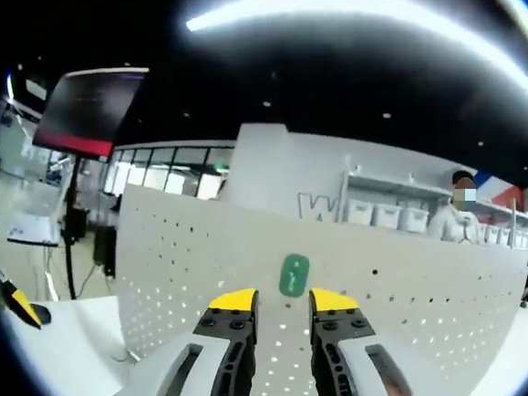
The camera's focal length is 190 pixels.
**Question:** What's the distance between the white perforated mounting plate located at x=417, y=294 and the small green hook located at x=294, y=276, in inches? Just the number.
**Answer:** 5.2

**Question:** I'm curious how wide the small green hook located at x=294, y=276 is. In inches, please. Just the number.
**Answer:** 1.0

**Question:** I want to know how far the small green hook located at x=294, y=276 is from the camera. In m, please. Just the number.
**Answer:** 0.178

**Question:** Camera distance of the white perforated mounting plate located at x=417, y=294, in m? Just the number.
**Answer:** 0.146

